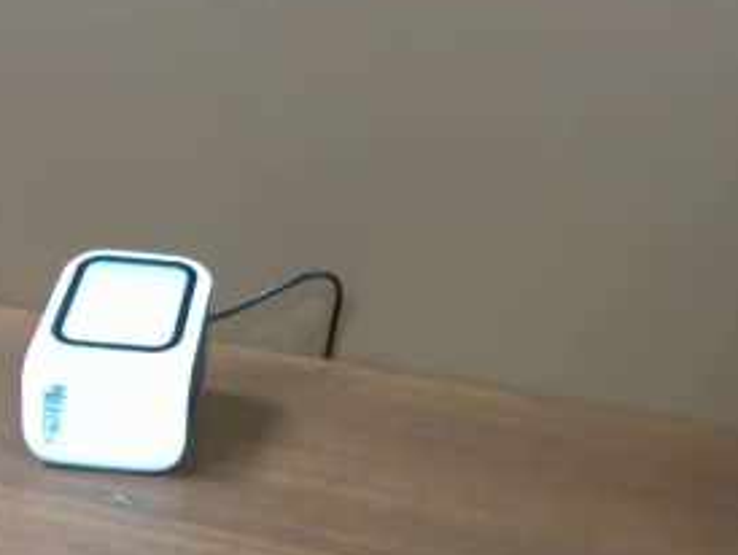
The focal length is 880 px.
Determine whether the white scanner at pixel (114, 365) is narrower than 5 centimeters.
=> no
